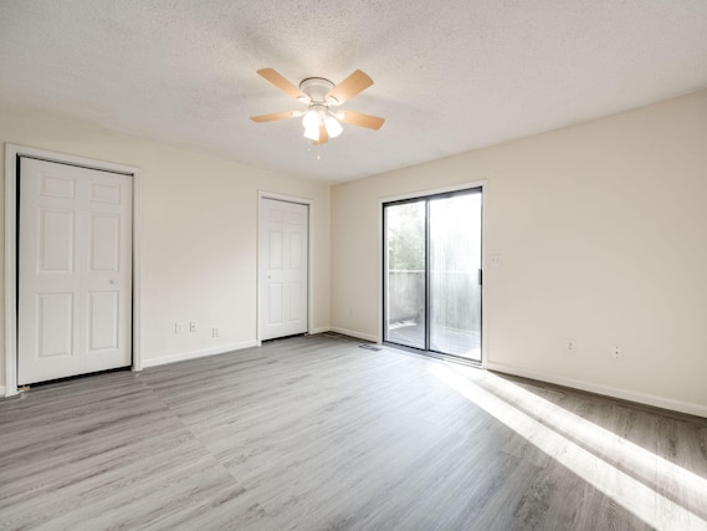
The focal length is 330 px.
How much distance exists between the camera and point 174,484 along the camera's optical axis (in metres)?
1.84

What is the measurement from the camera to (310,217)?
17.8ft

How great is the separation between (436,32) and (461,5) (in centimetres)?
22

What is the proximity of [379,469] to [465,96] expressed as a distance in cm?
273

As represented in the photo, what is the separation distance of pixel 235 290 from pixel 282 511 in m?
3.31

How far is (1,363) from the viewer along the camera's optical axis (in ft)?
10.1

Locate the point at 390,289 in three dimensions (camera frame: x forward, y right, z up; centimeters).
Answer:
(489, 56, -35)

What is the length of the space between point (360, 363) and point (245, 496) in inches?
89.6

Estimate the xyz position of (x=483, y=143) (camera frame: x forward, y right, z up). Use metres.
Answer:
(3.59, 1.45, 1.34)

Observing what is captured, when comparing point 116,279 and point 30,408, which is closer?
point 30,408

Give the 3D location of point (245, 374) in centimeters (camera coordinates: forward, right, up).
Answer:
(356, -114, -116)

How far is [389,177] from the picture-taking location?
15.6ft

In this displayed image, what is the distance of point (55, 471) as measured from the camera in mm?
1970

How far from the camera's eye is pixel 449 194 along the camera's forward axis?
4133 mm

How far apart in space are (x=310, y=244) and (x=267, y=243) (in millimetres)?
761

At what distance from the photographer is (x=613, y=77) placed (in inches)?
89.8

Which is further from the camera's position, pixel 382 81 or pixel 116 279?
pixel 116 279

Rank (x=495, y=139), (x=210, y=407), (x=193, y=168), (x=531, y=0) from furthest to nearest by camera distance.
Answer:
(x=193, y=168) > (x=495, y=139) > (x=210, y=407) > (x=531, y=0)

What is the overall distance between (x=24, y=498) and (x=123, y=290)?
234 centimetres

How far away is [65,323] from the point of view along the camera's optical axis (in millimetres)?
3420

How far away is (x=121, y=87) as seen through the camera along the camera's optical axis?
2.62 metres

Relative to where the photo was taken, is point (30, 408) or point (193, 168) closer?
point (30, 408)

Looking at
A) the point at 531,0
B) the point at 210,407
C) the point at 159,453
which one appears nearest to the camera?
the point at 531,0
